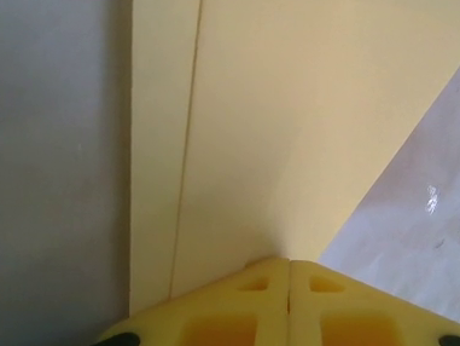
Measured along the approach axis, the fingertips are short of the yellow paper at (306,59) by 0.010 m.
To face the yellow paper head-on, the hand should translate 0.003 m right and 0.043 m up.
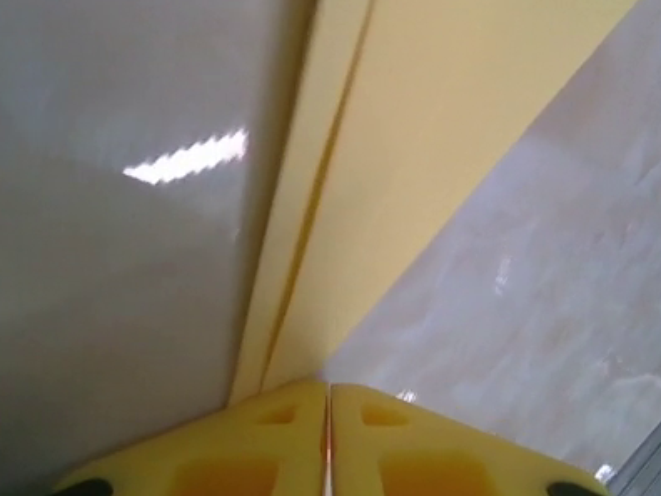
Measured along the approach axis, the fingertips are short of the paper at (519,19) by 0.028 m.
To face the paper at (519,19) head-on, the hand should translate 0.028 m right and 0.050 m up.
